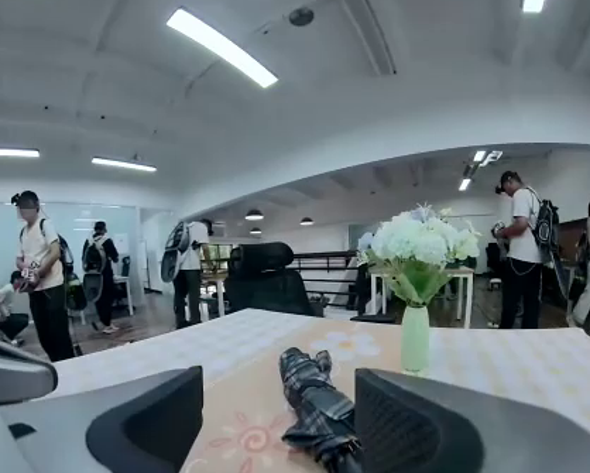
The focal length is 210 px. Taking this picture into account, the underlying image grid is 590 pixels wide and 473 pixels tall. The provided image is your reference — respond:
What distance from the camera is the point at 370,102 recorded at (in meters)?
2.833

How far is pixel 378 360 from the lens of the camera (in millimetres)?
408

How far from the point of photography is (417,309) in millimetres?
354

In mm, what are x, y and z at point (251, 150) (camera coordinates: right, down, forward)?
(-790, -1649, 3912)

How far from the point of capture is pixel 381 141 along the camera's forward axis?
2746 mm

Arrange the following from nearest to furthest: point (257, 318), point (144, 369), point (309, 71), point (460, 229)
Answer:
point (460, 229) → point (144, 369) → point (257, 318) → point (309, 71)

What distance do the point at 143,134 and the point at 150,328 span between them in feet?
12.695

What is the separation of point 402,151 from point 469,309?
6.667 ft

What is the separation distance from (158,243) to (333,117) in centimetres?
485.6

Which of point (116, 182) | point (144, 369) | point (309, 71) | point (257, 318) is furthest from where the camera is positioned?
point (116, 182)

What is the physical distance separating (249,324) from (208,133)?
4.500 m

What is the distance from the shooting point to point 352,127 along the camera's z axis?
2.974m

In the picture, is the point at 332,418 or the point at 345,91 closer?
the point at 332,418

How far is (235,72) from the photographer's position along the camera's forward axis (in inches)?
110.10

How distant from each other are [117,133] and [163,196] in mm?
2005

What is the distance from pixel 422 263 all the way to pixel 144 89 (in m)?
4.375

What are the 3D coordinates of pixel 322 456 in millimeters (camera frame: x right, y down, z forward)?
(34, 215, 148)

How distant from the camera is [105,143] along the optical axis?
11.059ft

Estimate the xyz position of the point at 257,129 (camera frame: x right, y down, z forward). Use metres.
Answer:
(-0.670, -2.041, 3.837)

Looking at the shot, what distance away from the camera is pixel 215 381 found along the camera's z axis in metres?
0.335

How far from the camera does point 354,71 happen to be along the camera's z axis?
9.308 ft

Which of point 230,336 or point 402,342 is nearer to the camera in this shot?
point 402,342

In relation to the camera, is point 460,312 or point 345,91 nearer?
point 460,312
